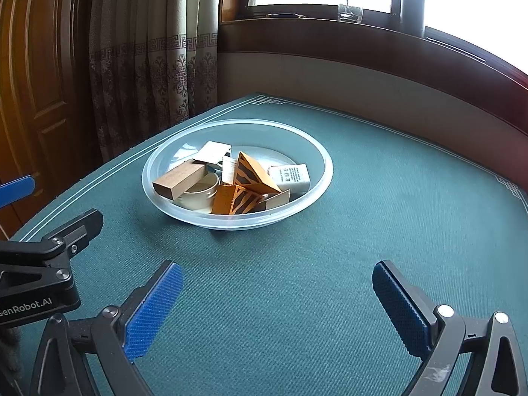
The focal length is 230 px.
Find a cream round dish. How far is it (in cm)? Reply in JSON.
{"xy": [203, 194], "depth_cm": 21.5}
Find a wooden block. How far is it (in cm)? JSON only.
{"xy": [180, 180], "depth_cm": 20.2}
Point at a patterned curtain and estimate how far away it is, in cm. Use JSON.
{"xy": [146, 55], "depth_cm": 65.9}
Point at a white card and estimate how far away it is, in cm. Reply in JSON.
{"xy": [212, 152], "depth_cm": 24.6}
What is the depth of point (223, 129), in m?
0.34
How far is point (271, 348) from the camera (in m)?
0.13
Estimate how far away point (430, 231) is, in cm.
22.4
